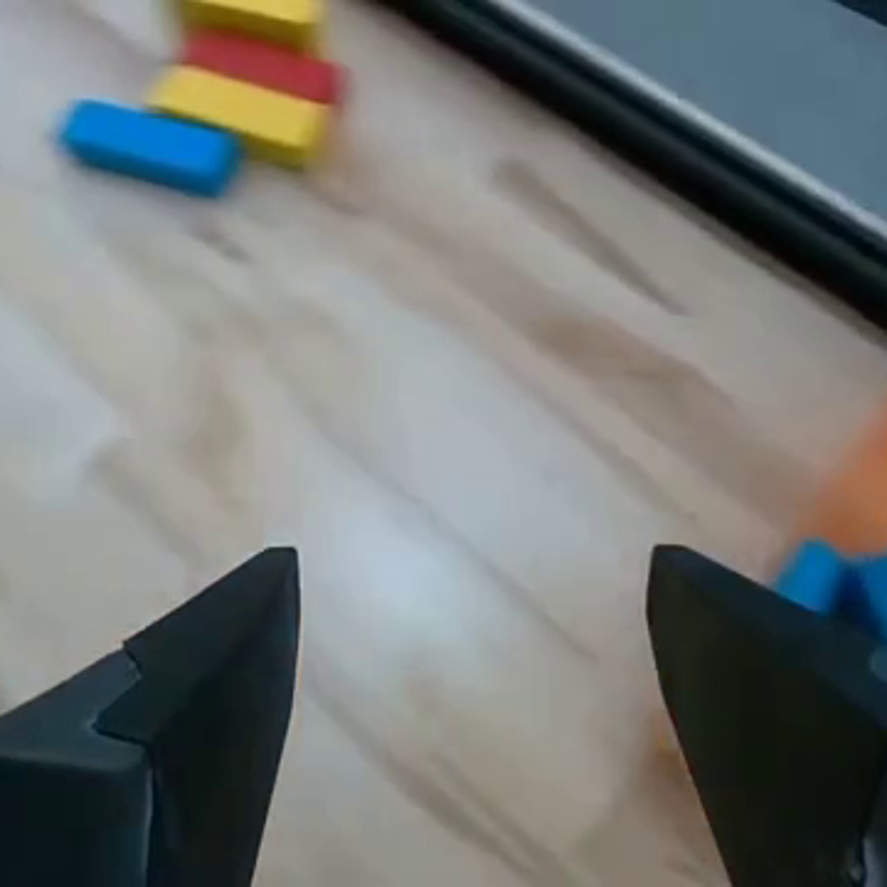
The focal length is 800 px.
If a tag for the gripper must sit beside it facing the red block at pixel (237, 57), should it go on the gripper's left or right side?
left
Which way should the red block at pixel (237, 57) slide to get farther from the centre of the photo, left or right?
left
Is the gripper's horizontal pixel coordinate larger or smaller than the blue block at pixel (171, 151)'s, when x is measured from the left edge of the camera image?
larger
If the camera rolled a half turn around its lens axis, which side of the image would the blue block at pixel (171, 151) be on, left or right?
right
